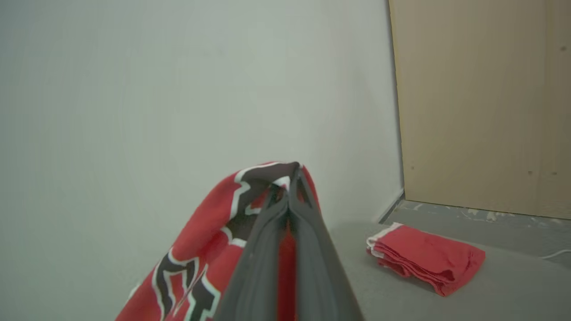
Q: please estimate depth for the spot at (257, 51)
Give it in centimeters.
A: 51.8 cm
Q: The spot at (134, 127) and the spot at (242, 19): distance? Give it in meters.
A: 0.336 m
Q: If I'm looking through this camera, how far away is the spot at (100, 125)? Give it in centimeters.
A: 33.2 cm
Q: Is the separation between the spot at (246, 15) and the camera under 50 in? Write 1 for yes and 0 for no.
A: 1
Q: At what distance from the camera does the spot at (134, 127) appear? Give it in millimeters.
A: 368 mm
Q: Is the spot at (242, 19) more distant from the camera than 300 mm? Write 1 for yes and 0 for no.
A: 1
